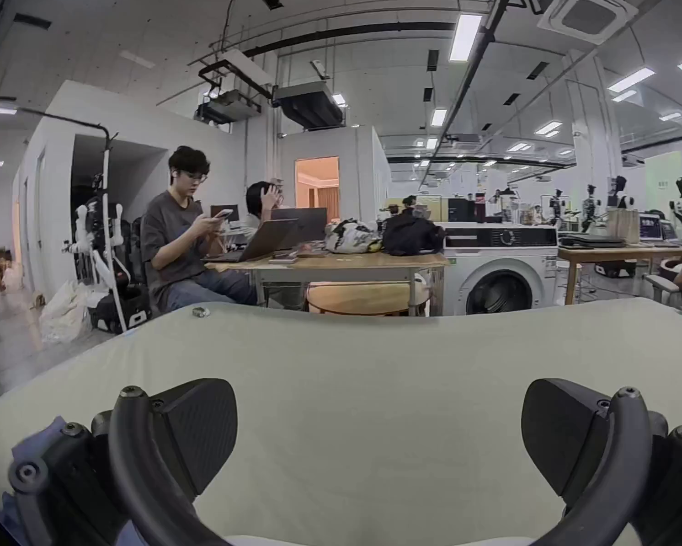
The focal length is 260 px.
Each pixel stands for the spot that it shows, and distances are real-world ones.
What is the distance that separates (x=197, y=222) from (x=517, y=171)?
843.4 cm

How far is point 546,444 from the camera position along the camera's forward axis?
61 mm

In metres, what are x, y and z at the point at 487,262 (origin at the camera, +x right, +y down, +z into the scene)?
(0.645, -0.038, 1.023)

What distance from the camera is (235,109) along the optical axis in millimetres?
4581

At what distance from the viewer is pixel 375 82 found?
6157 millimetres

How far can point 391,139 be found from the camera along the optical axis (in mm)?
7360

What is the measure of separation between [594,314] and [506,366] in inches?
20.09

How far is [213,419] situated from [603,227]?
220.16 inches

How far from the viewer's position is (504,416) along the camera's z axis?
13.05 inches

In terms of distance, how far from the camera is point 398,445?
0.322 m

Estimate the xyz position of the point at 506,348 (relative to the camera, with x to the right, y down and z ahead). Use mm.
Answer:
(405, 197, 546)

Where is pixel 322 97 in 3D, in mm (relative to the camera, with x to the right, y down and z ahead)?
(-465, -3366, 4292)

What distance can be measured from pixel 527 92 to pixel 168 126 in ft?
30.856

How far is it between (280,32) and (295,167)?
126.72 inches

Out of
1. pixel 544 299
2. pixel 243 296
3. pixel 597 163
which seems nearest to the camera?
pixel 544 299

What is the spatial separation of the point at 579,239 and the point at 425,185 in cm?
707.4

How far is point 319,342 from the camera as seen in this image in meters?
0.692

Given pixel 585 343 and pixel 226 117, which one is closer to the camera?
pixel 585 343

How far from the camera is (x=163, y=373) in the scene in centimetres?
48.8

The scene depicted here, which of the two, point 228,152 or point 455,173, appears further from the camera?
point 455,173

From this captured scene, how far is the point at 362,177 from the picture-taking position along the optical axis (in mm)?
5773

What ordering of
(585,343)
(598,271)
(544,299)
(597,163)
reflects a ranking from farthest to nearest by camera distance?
(597,163) > (598,271) > (544,299) > (585,343)

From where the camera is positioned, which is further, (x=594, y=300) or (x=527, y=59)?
(x=527, y=59)
